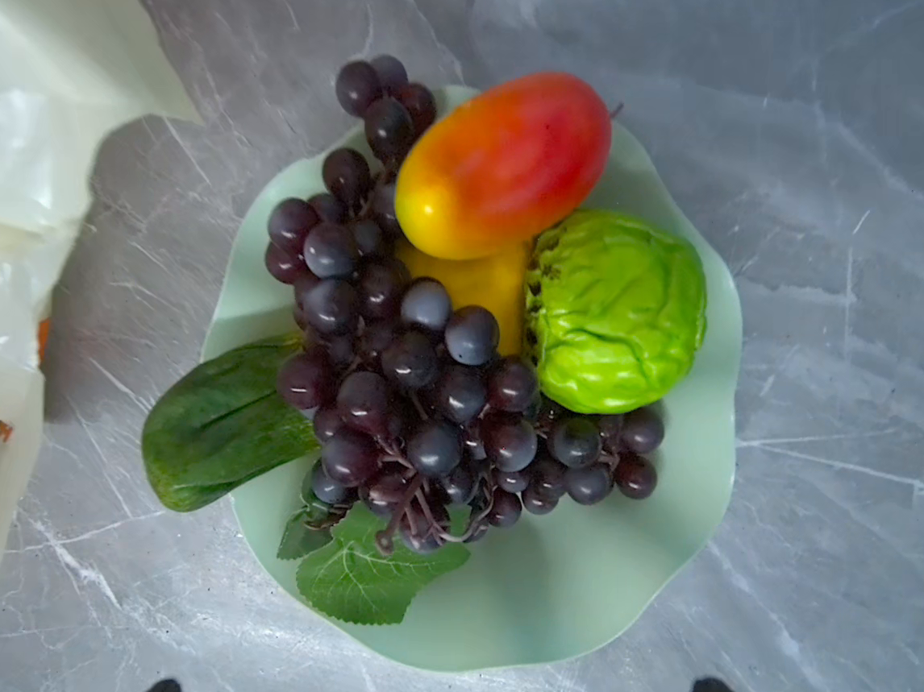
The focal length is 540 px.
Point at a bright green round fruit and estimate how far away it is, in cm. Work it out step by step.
Pixel: (615, 315)
Edge pixels: (528, 311), (705, 311)
Apparent size = 705 - 528 = 177 px
True size ≈ 6.0 cm
Distance from the camera = focal length · true size / apparent size = 540 · 6.0 / 177 = 18.3 cm
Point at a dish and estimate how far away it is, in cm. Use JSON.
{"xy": [569, 599], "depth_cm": 24.8}
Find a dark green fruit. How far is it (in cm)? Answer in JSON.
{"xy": [226, 424], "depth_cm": 20.0}
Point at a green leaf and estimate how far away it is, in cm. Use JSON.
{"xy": [368, 575], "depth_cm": 22.9}
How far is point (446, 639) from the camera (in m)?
0.25
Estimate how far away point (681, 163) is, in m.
0.27
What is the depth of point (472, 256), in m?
0.19
